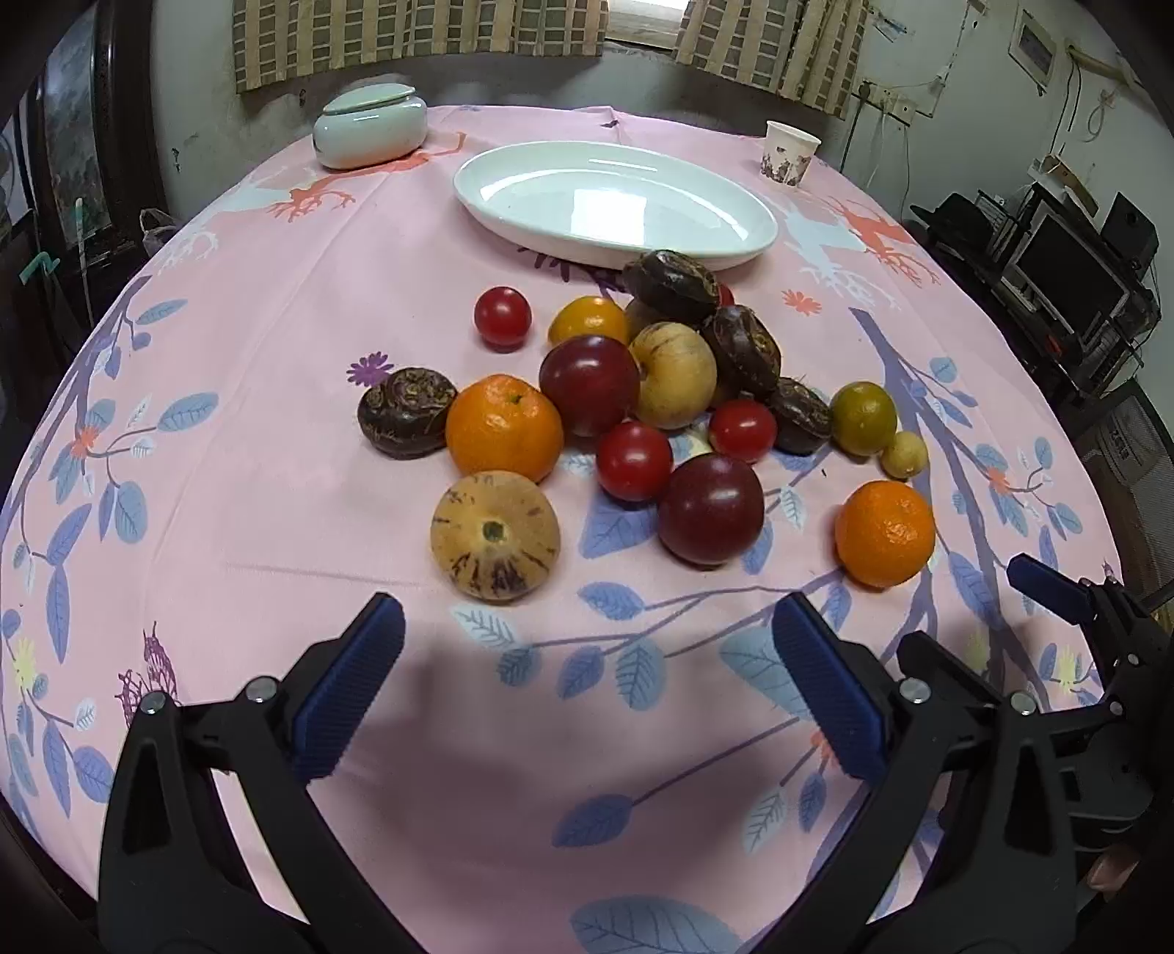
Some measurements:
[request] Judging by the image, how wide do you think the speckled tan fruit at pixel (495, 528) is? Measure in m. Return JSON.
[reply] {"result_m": 0.040}
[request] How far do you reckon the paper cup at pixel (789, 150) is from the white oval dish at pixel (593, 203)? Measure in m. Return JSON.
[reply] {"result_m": 0.301}
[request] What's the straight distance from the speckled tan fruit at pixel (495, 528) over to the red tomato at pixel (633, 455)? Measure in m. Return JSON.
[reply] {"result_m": 0.059}
